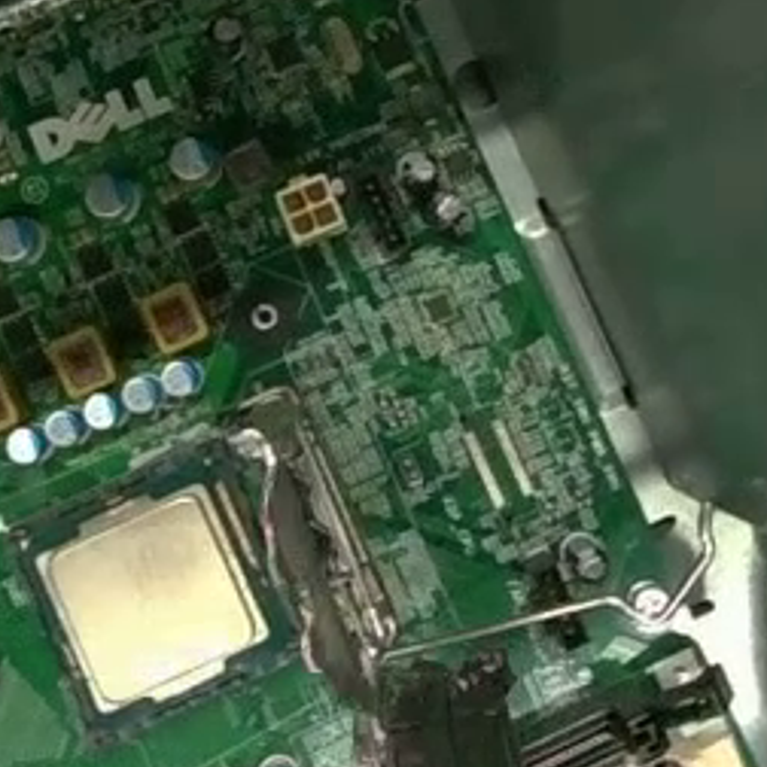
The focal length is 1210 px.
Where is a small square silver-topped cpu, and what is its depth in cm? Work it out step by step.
Location: (153, 604)
Endpoints: (114, 509), (191, 688)
Size in the image = √((191 − 114)² + (688 − 509)²) = 195 px
True size ≈ 3.4 cm
Distance = focal length × true size / size in the image = 1210 × 3.4 / 195 = 21.1 cm
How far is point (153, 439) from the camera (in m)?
0.22
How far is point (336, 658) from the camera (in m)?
0.22
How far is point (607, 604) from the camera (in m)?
0.22
